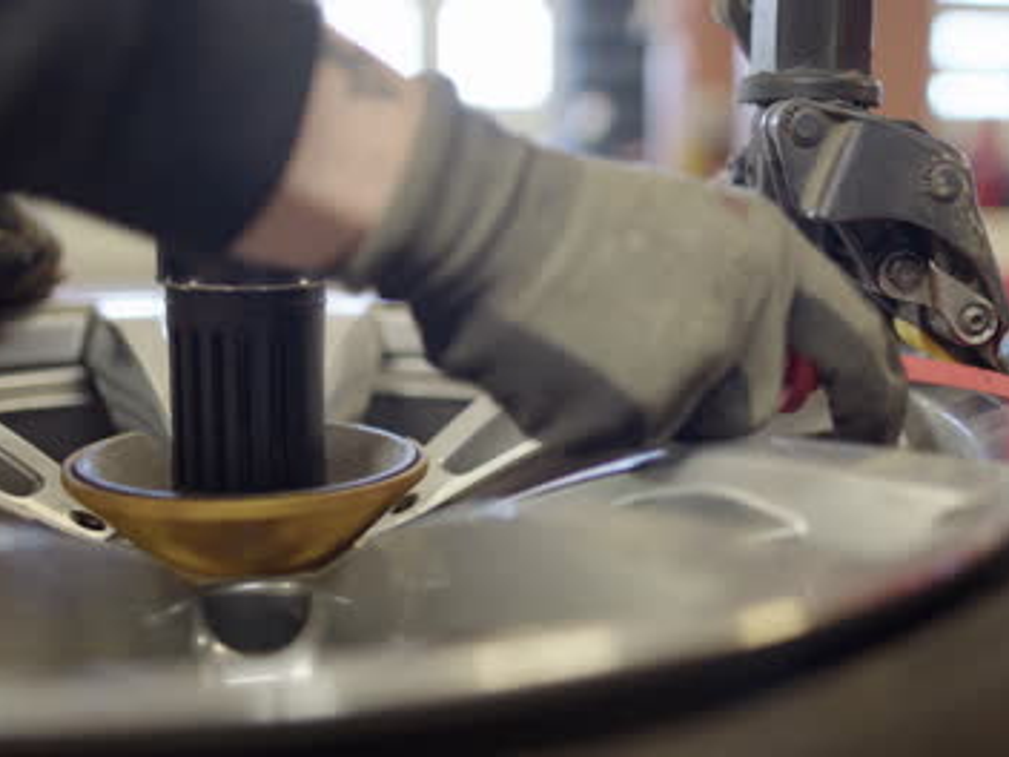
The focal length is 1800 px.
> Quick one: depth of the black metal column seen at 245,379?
Roughly 645 mm
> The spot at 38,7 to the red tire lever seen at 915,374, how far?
Roughly 389 mm
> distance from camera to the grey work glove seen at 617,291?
Roughly 570 mm
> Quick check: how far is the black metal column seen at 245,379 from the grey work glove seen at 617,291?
Roughly 156 mm
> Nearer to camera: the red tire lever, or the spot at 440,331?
The spot at 440,331
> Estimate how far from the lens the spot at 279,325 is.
Roughly 644 mm
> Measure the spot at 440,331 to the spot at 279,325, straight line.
Roughly 89 mm
